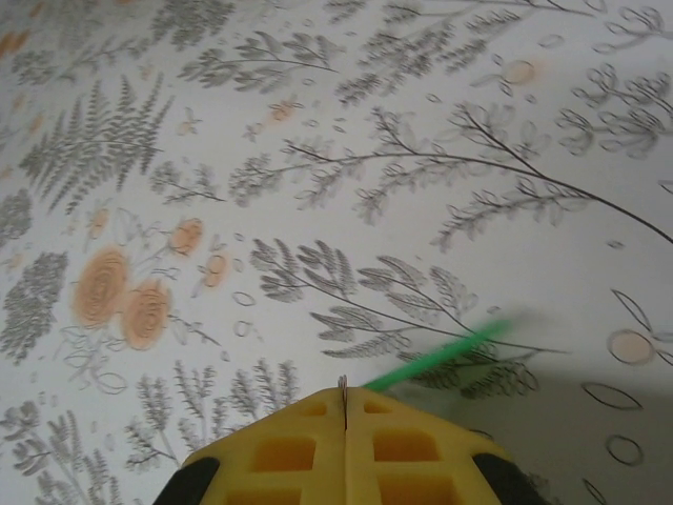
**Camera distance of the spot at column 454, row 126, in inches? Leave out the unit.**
5.4

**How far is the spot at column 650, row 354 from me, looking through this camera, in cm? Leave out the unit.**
9.3

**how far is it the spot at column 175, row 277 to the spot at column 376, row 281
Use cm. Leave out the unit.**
9.5

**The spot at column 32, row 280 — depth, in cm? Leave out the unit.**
23.4

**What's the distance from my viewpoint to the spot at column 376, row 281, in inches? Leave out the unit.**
5.2

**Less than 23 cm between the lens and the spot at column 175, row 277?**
Yes.

